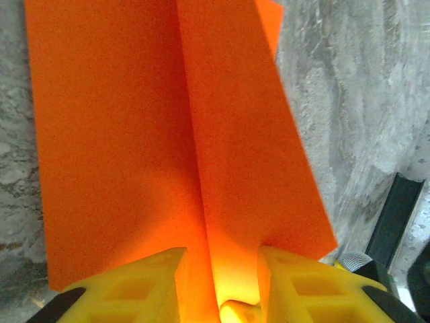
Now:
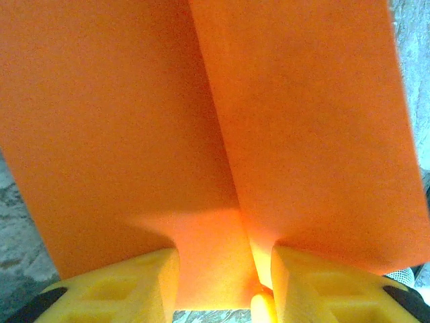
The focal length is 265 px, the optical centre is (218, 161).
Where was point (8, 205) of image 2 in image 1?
[15, 197]
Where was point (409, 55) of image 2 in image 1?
[347, 73]
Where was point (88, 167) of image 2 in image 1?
[77, 167]
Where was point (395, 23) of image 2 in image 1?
[329, 48]
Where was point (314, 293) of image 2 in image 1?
on the gripper
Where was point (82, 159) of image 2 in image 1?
[72, 160]
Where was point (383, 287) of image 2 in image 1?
on the gripper
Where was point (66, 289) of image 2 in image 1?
on the gripper
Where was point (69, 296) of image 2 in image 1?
on the gripper
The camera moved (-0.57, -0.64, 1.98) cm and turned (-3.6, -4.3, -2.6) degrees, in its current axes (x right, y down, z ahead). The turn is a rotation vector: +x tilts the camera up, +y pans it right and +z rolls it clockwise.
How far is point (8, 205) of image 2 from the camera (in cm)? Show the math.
In image 1: (15, 197)
Lens distortion: small
Without the rotation = (15, 197) rotated by (3.6, 4.3, 2.6) degrees = (45, 170)
Disparity in x = 45 − 8 = 37 px
Pixels from centre = 45 − 218 = -173 px
Depth = (focal length × move right − pixels from centre × move ahead) ÷ disparity = (265 × (-0.57) − (-173) × 1.98) ÷ 37 = (-151.05 − (-342.54)) ÷ 37 = 191.49 ÷ 37 = 5.2 cm
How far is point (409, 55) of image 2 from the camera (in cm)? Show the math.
In image 1: (347, 73)
Lens distortion: small
Without the rotation = (347, 73) rotated by (3.6, 4.3, 2.6) degrees = (381, 57)
Disparity in x = 381 − 409 = -28 px
Pixels from centre = 381 − 218 = 163 px
Depth = (focal length × move right − pixels from centre × move ahead) ÷ disparity = (265 × (-0.57) − 163 × 1.98) ÷ (-28) = (-151.05 − 322.74) ÷ (-28) = -473.79 ÷ (-28) = 16.9 cm
